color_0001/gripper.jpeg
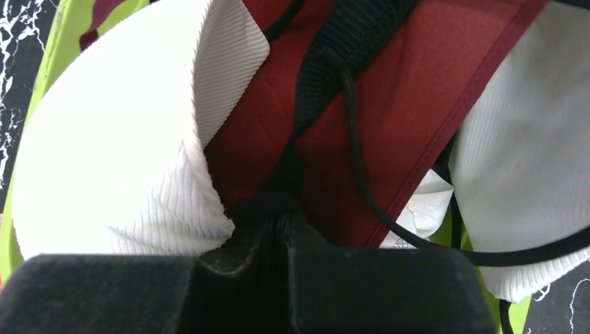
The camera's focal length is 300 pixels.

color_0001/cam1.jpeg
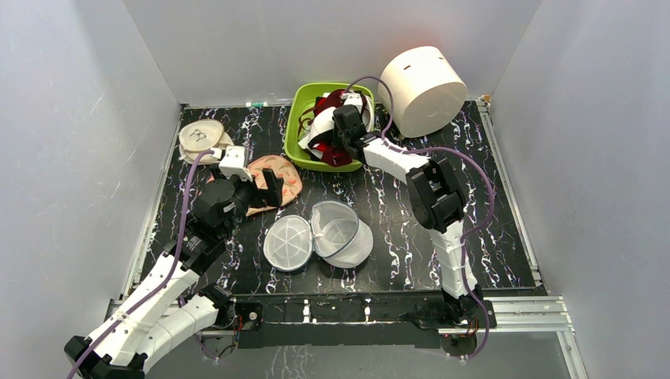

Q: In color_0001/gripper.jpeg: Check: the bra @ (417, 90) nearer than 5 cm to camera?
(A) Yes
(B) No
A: (B) No
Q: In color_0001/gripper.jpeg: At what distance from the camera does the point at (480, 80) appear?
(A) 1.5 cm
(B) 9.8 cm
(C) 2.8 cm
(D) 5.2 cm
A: (B) 9.8 cm
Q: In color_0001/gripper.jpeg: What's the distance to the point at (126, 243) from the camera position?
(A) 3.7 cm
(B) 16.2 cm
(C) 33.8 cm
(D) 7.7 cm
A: (D) 7.7 cm
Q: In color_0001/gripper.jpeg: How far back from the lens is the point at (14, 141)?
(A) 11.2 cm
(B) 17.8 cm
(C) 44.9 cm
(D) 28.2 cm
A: (D) 28.2 cm
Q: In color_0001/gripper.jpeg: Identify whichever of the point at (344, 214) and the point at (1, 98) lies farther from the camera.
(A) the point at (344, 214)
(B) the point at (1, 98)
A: (B) the point at (1, 98)
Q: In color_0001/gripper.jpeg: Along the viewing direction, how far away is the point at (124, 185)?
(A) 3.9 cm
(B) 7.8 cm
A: (B) 7.8 cm
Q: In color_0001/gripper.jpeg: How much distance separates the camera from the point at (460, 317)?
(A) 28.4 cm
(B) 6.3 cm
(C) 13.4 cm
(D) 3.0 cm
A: (D) 3.0 cm
